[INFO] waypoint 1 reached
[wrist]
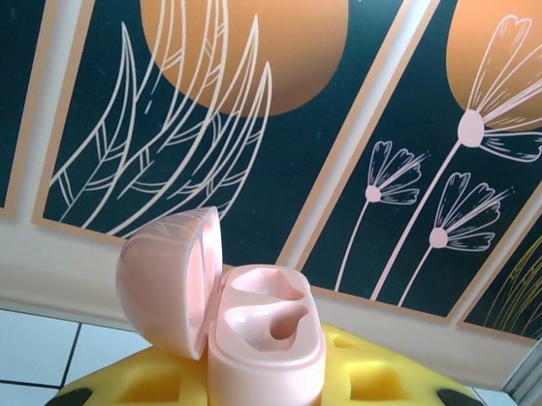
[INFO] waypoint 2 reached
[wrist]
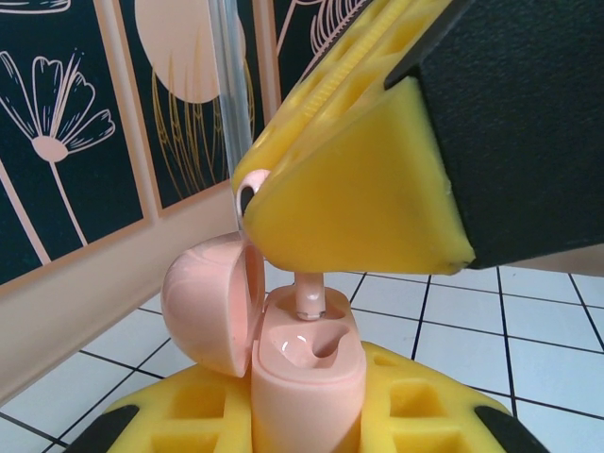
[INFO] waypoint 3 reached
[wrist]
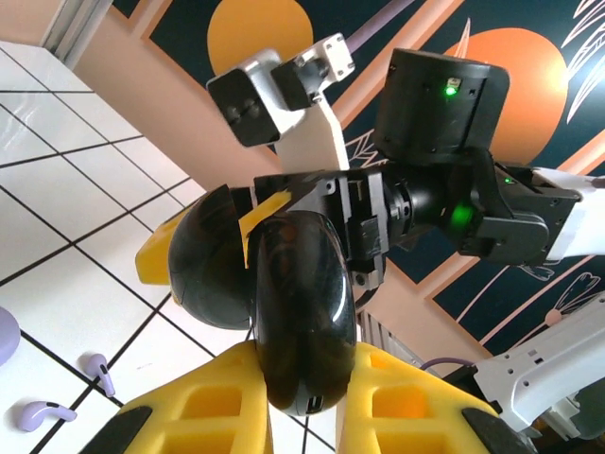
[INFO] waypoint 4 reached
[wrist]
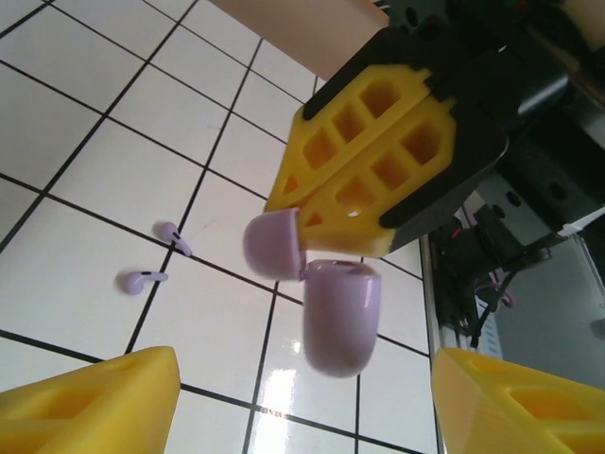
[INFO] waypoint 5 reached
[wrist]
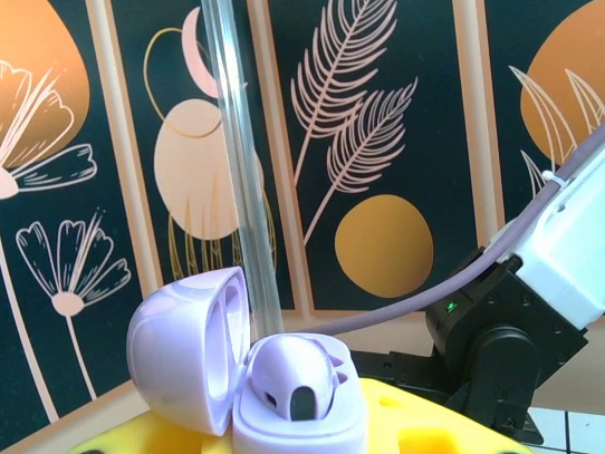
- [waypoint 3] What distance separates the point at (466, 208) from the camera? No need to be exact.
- Around 24 centimetres.
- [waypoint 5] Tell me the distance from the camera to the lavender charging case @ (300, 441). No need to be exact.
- Roughly 6 centimetres from the viewpoint.
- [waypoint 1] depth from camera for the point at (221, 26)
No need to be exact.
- 41 centimetres or so.
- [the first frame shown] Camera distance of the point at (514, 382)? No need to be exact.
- Its depth is about 80 centimetres.
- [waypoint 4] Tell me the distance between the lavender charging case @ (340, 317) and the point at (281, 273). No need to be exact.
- That's roughly 2 centimetres.
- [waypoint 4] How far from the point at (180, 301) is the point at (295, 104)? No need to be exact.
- About 33 centimetres apart.
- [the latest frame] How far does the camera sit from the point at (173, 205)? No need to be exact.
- That's 72 centimetres.
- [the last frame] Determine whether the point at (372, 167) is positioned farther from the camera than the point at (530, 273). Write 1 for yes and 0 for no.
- 1
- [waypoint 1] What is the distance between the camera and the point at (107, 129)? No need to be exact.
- That's 43 centimetres.
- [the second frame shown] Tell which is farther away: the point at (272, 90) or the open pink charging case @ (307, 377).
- It would be the point at (272, 90).
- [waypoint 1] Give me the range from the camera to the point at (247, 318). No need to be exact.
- Roughly 7 centimetres.
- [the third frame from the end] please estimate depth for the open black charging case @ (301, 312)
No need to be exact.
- I'd say 7 centimetres.
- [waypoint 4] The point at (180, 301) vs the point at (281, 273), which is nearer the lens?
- Looks like the point at (281, 273).
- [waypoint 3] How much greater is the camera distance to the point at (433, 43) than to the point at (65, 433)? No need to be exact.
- Roughly 35 centimetres.
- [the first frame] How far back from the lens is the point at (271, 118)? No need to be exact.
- It's about 47 centimetres away.
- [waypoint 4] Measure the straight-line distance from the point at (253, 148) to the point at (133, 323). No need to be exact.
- 23 centimetres or so.
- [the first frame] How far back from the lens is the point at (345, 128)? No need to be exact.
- Somewhere near 49 centimetres.
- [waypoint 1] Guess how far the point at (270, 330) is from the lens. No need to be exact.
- 7 centimetres, roughly.
